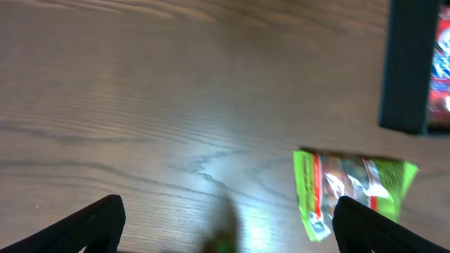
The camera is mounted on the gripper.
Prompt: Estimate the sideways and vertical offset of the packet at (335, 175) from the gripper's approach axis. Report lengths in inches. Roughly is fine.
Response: right 6; down 5

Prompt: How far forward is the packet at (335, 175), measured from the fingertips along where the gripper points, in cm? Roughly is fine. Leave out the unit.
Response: 19

